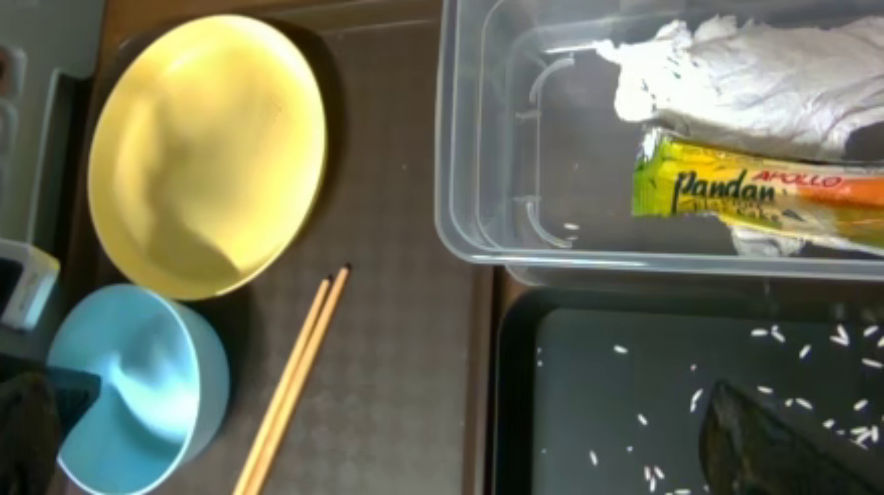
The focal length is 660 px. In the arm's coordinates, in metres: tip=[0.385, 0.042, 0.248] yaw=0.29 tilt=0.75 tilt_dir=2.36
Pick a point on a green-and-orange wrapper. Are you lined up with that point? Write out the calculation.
Green-and-orange wrapper: pixel (822, 192)
Spot straight below the gripper: (584, 365)
Offset right in the picture ~ 0.104 m
Offset up in the picture ~ 0.073 m
Picture right, in the arm's axes = (cos(yaw), sin(yaw)) = (cos(0.29), sin(0.29)) = (0.958, 0.286)
Picture up, in the arm's axes = (-sin(yaw), cos(yaw)) = (-0.286, 0.958)
Move = offset right * picture right + offset up * picture up = 0.104 * (0.958, 0.286) + 0.073 * (-0.286, 0.958) = (0.079, 0.100) m
New position = tip + move = (0.385, 0.042) + (0.079, 0.100) = (0.464, 0.142) m
Length of the move = sqrt(0.079**2 + 0.100**2) = 0.127 m
Lined up (within 0.02 m)? 0.127 >= 0.02, so no
